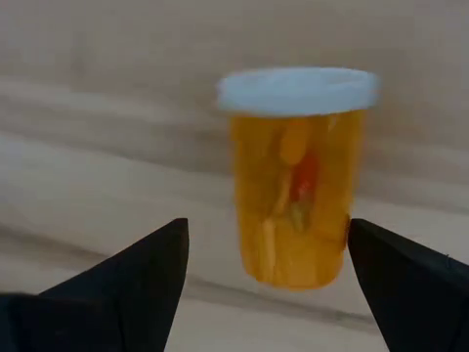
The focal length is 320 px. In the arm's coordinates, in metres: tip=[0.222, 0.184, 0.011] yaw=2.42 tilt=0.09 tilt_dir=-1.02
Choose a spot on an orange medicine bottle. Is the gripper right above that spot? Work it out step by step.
Orange medicine bottle: at (296, 186)
Going straight down, the gripper lands at: (273, 228)
Error right in the picture ≈ 0.007 m
Error up in the picture ≈ 0.016 m
Picture right, in the arm's axes = (cos(yaw), sin(yaw)) = (cos(2.42), sin(2.42)) = (-0.751, 0.661)
Picture up, in the arm's axes = (-sin(yaw), cos(yaw)) = (-0.661, -0.751)
Move = error right · picture right + error up · picture up = 0.007 · (-0.751, 0.661) + 0.016 · (-0.661, -0.751) = (-0.016, -0.007) m
Goal = tip + move = (0.222, 0.184) + (-0.016, -0.007) = (0.206, 0.177) m
Length of the move = √((-0.016)² + (-0.007)²) = 0.017 m
Lined up (within 0.02 m)? 0.017 < 0.02, so yes
